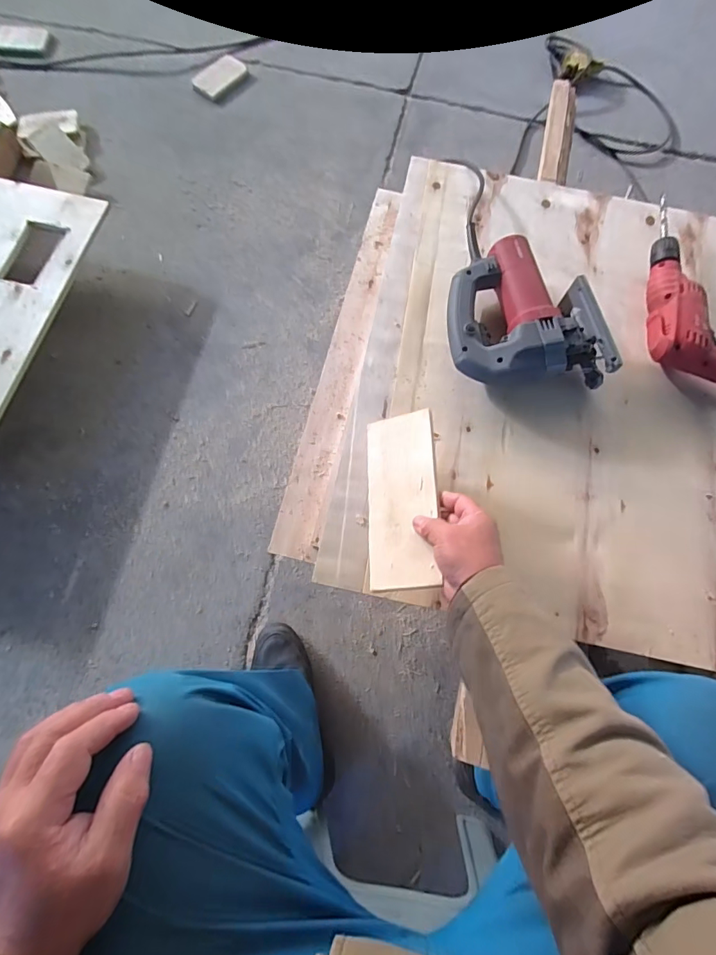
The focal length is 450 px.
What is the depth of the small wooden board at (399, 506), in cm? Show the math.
Opposite edges: (396, 416), (406, 590)
Physical size: about 21.5 cm
Apparent size = sqrt((406 - 396)^2 + (590 - 416)^2) = 174 px
Distance = focal length * physical size / apparent size = 450 * 21.5 / 174 = 55.6 cm
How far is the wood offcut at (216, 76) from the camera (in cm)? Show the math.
Opposite edges: (199, 94), (241, 61)
Physical size: about 14.2 cm
Apparent size = sqrt((241 - 199)^2 + (94 - 61)^2) = 53 px
Distance = focal length * physical size / apparent size = 450 * 14.2 / 53 = 120.6 cm
